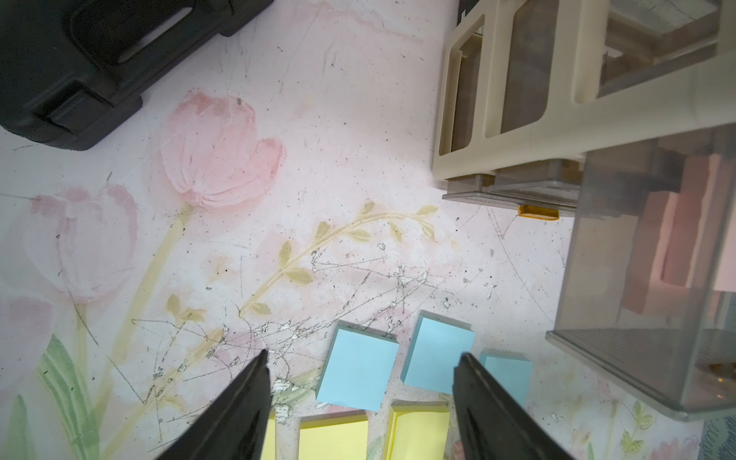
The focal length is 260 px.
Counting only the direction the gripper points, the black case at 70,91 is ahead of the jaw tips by 13.7cm.
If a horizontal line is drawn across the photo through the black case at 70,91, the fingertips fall below it.
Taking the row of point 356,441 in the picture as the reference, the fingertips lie above it.
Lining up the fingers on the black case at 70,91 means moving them 20.4cm left and 8.4cm up.
